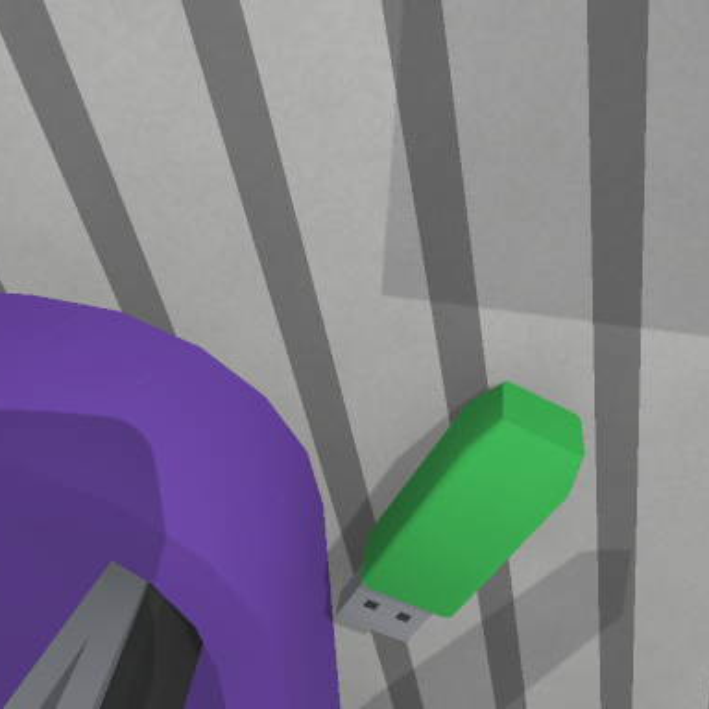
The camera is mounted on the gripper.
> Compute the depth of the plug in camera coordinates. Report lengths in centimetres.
Roughly 9.8 centimetres
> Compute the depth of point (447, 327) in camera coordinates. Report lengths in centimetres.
Roughly 9.4 centimetres
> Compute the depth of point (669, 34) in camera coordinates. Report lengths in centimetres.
Roughly 7.3 centimetres
